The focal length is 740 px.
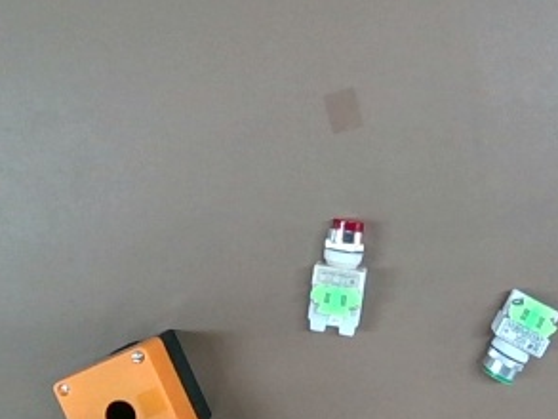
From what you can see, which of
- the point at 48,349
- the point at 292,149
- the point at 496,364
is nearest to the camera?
the point at 496,364

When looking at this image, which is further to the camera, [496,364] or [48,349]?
[48,349]

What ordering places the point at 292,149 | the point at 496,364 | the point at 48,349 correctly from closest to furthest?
the point at 496,364 < the point at 292,149 < the point at 48,349

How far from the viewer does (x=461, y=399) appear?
536 millimetres

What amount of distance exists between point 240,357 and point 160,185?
14.2 cm

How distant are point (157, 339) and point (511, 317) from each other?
25.0cm

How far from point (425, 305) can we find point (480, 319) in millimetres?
42

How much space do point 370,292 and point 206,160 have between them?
0.16 meters

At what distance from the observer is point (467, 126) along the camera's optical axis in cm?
52.6

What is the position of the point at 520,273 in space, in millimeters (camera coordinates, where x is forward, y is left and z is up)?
(525, -178, -47)

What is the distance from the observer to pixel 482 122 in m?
0.52

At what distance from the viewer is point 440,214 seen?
53.2cm

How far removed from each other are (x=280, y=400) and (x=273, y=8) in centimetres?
29.1

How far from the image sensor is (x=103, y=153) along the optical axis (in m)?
0.57

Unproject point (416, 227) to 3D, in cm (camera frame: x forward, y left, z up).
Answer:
(53.6, -10.2, -1.4)

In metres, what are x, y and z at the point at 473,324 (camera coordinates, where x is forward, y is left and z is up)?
(0.532, -0.144, -0.085)

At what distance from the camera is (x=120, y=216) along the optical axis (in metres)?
0.57

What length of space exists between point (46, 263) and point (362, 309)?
0.794ft

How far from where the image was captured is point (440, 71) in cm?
52.8

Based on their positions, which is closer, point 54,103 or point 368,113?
point 368,113

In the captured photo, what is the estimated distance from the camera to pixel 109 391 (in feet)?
1.68

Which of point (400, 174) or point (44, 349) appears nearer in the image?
point (400, 174)

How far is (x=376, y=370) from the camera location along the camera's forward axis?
1.791 feet
